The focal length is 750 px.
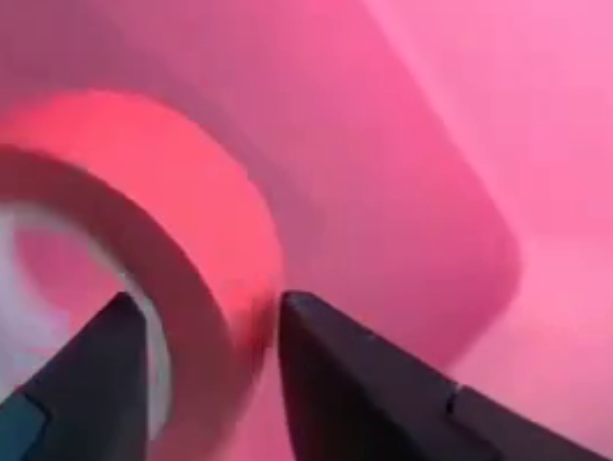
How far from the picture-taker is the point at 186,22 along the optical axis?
154 millimetres

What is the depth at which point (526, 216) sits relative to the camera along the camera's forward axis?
0.687 ft

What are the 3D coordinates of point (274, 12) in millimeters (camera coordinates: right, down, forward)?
(-7, -47, 163)

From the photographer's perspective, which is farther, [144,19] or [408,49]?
[408,49]

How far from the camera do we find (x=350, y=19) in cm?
17.2

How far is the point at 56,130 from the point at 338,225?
91mm

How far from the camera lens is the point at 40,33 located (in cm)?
14.1

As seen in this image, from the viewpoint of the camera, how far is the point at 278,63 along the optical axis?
16.6cm

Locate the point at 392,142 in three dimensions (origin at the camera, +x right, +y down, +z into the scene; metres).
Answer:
(0.019, -0.021, 0.184)

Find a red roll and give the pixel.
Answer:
(91, 244)

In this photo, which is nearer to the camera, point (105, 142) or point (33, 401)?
point (33, 401)

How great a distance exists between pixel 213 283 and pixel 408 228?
99 mm

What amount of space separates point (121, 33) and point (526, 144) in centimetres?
10.9

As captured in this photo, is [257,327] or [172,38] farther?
[172,38]

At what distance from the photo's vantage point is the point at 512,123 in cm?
20.1

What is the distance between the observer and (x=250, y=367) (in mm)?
106

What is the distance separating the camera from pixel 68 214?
100mm
